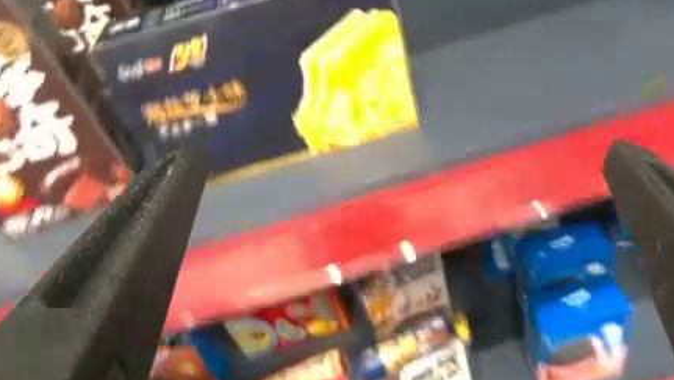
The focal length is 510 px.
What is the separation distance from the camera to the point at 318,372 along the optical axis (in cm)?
57.7

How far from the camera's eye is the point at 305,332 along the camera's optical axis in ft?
2.296

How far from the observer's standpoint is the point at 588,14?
37.5cm

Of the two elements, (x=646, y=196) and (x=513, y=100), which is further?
(x=513, y=100)

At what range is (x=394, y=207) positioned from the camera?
0.300 metres

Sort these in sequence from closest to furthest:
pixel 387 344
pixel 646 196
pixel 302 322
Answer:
pixel 646 196
pixel 387 344
pixel 302 322

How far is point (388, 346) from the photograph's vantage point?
0.512m

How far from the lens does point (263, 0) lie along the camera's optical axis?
266mm

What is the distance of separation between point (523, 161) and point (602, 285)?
30.1 cm

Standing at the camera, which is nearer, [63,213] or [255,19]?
[255,19]

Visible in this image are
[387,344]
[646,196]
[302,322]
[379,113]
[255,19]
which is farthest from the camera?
[302,322]

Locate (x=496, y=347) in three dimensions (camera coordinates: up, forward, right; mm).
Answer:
(-200, 637, 202)

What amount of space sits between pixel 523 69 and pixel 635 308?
43.5 cm

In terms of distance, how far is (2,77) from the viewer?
0.281m

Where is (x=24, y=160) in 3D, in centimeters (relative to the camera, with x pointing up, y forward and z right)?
(1.8, 31.2, -18.6)

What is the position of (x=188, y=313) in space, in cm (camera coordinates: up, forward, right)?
(-7.5, 31.5, -8.9)

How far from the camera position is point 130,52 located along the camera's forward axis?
0.273 m

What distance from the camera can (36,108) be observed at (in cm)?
29.5

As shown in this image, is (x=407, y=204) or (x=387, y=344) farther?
(x=387, y=344)

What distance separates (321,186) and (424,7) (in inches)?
8.81

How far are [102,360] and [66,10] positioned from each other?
40.0 cm

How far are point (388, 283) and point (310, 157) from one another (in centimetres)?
32.2

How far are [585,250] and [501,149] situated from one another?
0.337 meters
